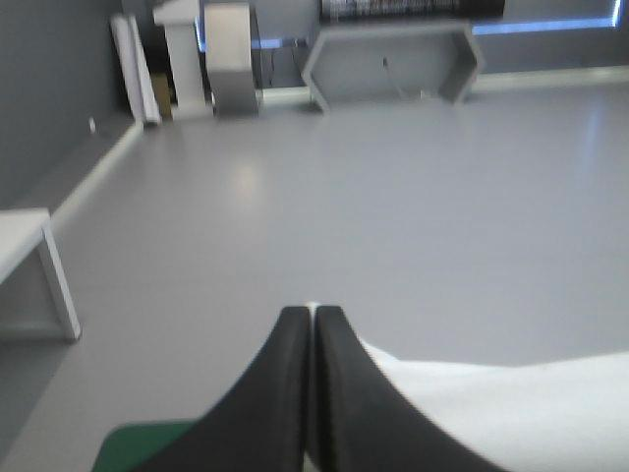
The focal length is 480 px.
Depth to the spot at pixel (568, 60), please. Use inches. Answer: about 217.3 inches
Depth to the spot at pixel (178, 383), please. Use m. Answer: about 1.916 metres
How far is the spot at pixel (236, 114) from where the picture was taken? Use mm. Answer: about 5302 millimetres
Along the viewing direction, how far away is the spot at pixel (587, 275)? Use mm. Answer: about 2284 millimetres
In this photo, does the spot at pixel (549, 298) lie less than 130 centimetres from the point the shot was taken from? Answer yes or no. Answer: no
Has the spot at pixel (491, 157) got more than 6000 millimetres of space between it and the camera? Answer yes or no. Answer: no
